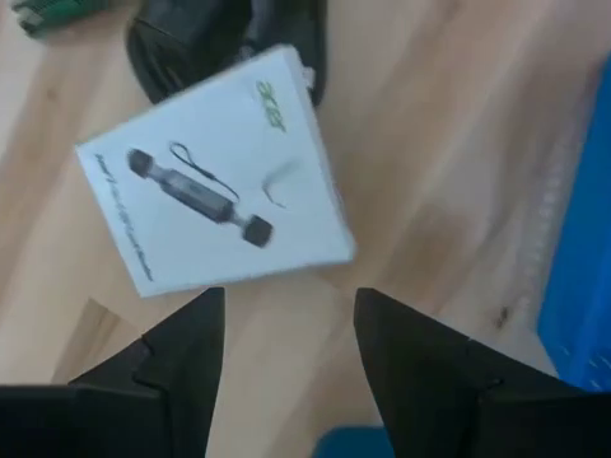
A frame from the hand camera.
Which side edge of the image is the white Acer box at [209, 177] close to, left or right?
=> left
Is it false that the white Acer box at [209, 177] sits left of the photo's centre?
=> no
